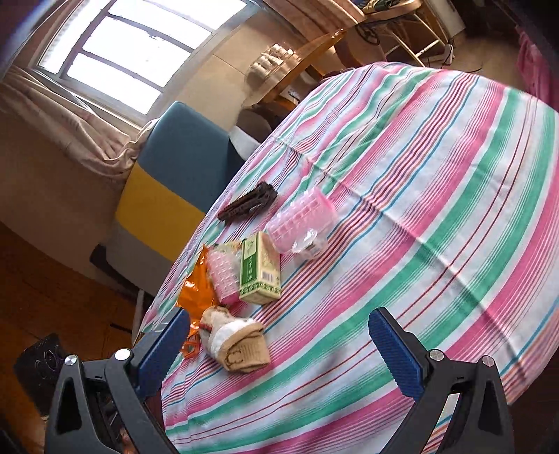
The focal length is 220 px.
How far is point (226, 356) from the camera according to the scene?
18.2 cm

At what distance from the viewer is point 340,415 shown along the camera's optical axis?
10.7 centimetres

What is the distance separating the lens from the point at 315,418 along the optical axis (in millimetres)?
117

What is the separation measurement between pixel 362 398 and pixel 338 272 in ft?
0.33

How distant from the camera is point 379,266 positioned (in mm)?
141

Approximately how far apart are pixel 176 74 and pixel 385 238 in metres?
1.38

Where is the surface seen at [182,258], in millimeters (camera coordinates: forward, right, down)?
(532, -257, 34)

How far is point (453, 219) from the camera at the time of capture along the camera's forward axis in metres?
0.11

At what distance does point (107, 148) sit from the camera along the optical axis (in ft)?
2.60

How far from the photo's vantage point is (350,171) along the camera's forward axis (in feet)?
0.67

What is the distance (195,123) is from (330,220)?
3.074 ft

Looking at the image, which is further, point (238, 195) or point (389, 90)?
point (238, 195)

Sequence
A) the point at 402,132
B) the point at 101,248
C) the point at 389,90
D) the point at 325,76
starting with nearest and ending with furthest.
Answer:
the point at 402,132
the point at 389,90
the point at 325,76
the point at 101,248

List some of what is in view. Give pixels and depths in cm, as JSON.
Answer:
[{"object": "green box", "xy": [260, 272], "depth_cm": 20.1}]

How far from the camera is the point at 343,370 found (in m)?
0.12

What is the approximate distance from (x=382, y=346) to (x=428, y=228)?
87 millimetres

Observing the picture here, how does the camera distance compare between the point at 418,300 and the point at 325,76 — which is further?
the point at 325,76

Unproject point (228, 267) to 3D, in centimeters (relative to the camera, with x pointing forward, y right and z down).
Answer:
(24.8, -5.9, 2.5)
